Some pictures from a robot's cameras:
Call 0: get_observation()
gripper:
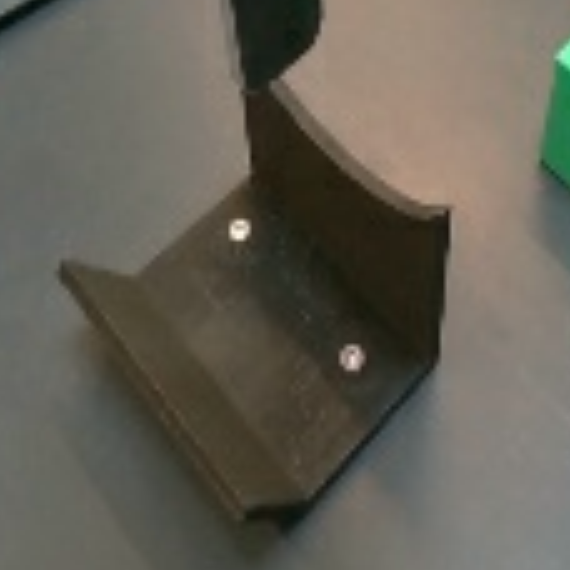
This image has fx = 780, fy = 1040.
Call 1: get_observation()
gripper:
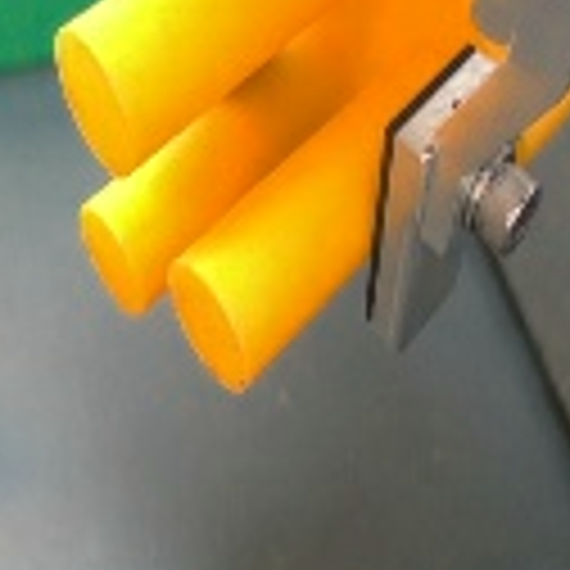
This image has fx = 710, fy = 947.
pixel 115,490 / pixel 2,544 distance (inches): 1.4
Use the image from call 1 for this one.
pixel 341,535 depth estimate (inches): 8.4
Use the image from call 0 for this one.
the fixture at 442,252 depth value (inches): 11.4
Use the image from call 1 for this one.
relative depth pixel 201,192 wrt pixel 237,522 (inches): -3.2
